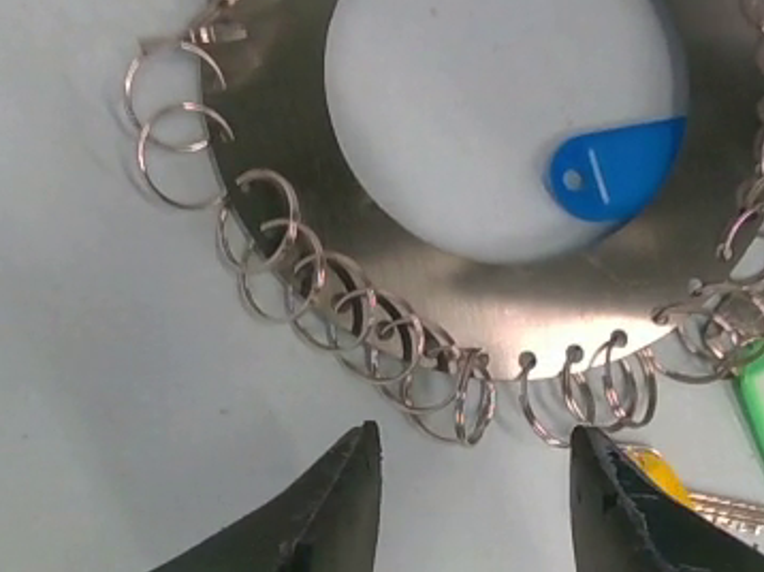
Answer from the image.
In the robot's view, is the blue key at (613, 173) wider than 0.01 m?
Yes
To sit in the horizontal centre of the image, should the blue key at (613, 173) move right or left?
left
